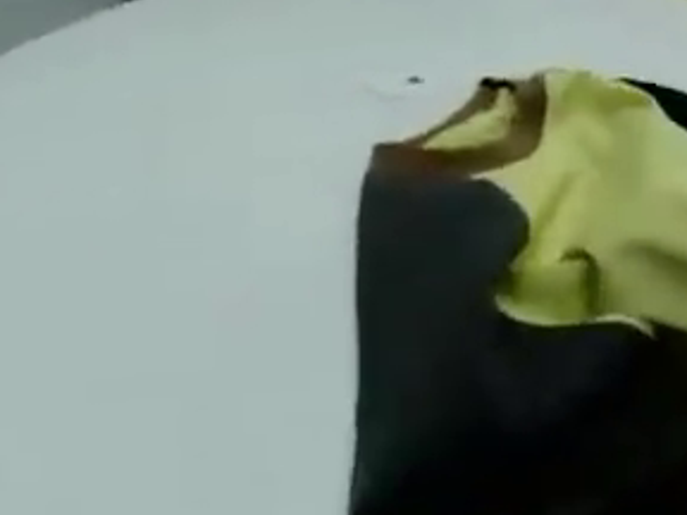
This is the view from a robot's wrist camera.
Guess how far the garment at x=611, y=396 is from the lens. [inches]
It's about 4.8 in away.
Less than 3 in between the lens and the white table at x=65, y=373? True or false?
false
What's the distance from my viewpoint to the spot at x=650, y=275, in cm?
Maybe 14.7 cm.
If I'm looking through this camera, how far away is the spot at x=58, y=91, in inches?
Roughly 15.8 in.
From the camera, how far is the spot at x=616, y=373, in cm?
Its depth is about 12.5 cm.
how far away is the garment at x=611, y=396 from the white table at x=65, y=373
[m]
Roughly 0.185 m in a straight line.
